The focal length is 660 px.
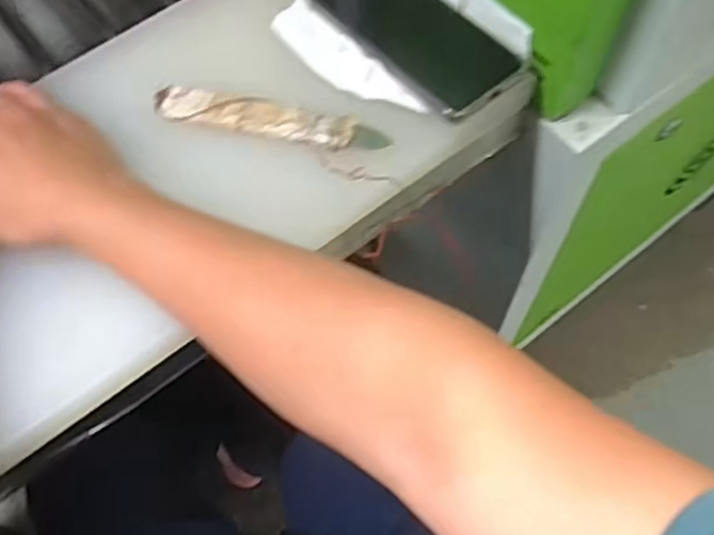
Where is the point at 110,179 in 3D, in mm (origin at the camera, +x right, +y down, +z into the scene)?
(-149, -52, 407)

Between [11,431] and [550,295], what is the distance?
829mm

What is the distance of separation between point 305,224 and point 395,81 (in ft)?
0.399

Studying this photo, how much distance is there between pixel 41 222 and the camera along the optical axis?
40.2 cm

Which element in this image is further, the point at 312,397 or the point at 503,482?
the point at 312,397

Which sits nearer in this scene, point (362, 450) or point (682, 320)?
point (362, 450)

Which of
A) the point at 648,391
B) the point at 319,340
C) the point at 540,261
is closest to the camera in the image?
the point at 319,340

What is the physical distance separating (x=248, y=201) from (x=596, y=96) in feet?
0.930

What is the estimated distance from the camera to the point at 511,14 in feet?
1.567

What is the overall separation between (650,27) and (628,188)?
617mm

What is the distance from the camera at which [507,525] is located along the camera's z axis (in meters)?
0.248

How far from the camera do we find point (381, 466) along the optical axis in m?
0.294

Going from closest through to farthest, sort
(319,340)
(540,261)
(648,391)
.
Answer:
1. (319,340)
2. (540,261)
3. (648,391)

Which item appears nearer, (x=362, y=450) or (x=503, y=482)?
(x=503, y=482)

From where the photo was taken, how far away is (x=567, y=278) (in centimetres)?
104.4

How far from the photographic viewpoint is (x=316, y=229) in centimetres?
45.1

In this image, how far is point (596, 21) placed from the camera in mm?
437

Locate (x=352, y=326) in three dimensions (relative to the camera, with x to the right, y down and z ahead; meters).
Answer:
(-0.002, 0.026, 0.287)

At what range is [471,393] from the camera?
25.9cm

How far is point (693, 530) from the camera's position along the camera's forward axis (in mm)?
201

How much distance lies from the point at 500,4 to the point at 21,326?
388 mm

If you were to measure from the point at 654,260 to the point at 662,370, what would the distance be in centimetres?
21.1

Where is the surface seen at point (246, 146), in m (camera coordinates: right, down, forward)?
(-0.076, -0.082, 0.462)
